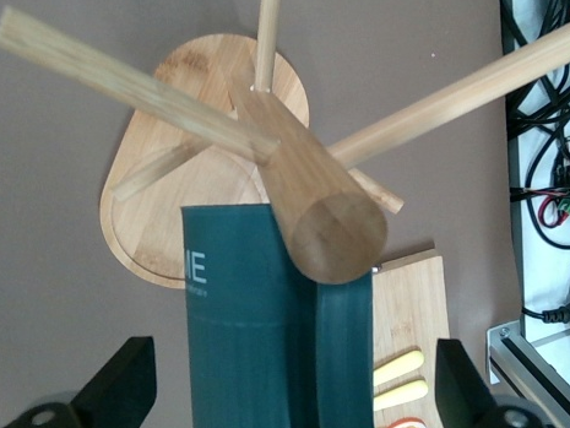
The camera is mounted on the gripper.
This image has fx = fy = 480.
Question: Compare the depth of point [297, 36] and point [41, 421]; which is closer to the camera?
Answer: point [41, 421]

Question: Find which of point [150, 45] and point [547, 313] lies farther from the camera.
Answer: point [547, 313]

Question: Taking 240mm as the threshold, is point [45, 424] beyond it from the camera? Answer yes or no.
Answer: No.

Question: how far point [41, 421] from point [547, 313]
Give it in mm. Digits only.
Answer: 534

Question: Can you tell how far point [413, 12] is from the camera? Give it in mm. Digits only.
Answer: 377

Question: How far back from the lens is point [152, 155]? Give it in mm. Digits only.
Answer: 379

